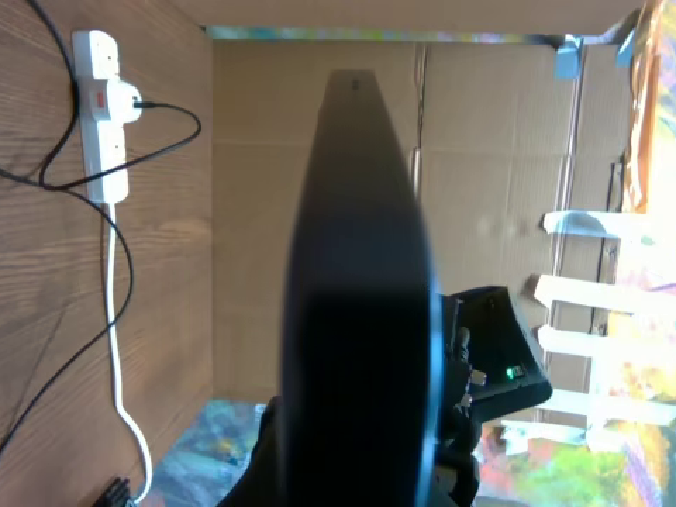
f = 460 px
Is point (244,286) or point (103,64) the nearer one?
=> point (103,64)
Not the pixel distance, the real one: how far is point (242,340) from point (297,49)?
=> 65.1 cm
Checking: how far is point (288,82) from point (223,380)?
=> 69.5 cm
how far between point (103,64) and point (244,286)
=> 58.5 cm
